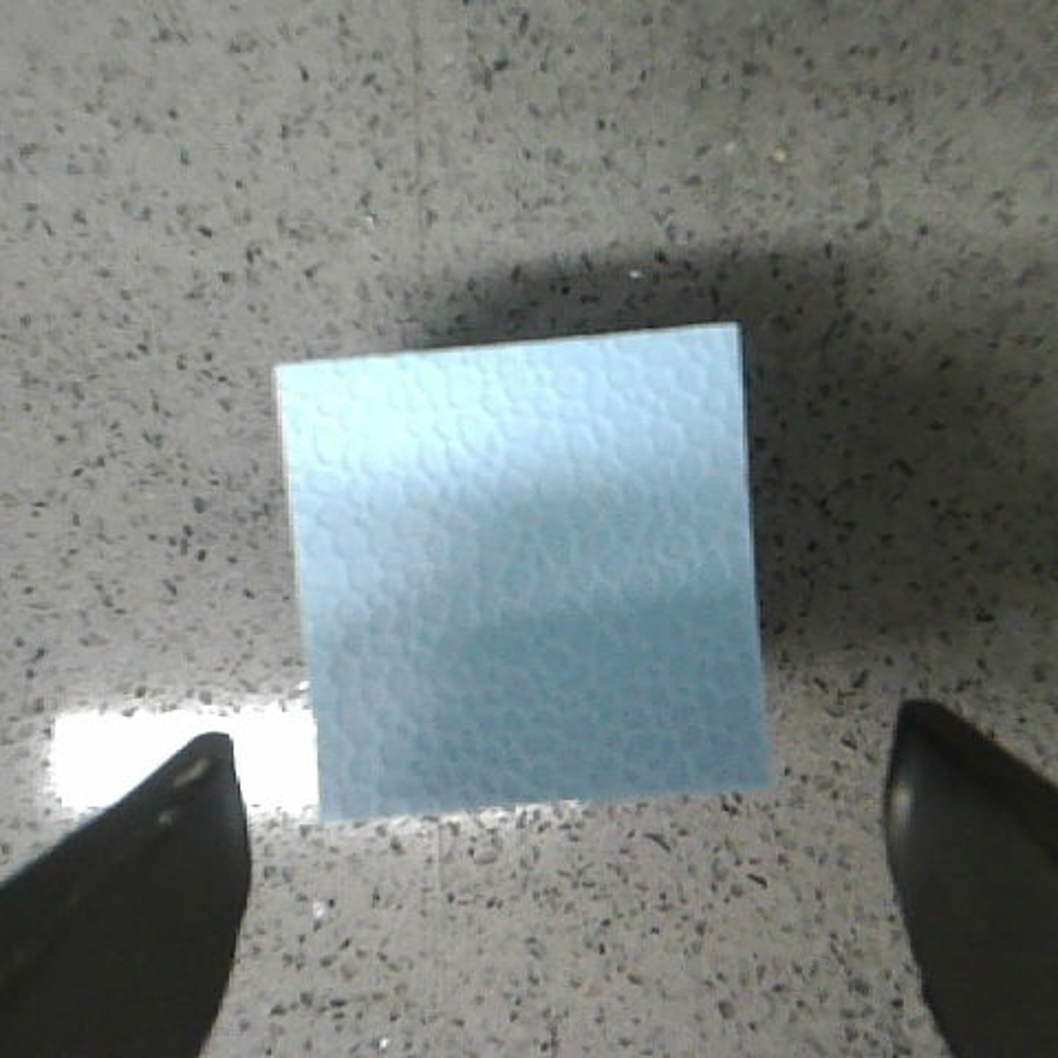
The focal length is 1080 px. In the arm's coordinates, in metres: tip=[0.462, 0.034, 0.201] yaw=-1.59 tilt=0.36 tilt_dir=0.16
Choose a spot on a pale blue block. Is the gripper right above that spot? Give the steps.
Pale blue block: pixel (525, 574)
Where the gripper would land: (596, 746)
Gap right in the image ≈ -0.008 m
Gap up in the image ≈ 0.023 m
Image right, in the arm's axes = (cos(yaw), sin(yaw)) = (cos(-1.59), sin(-1.59)) = (-0.019, -1.000)
Image up, in the arm's axes = (-sin(yaw), cos(yaw)) = (1.000, -0.019)
Move = gap right · image right + gap up · image up = -0.008 · (-0.019, -1.000) + 0.023 · (1.000, -0.019) = (0.023, 0.008) m
Target = tip + move = (0.462, 0.034) + (0.023, 0.008) = (0.485, 0.042) m
Length of the move = √(0.023² + 0.008²) = 0.024 m
Lined up (within 0.02 m)? 0.024 ≥ 0.02, so no
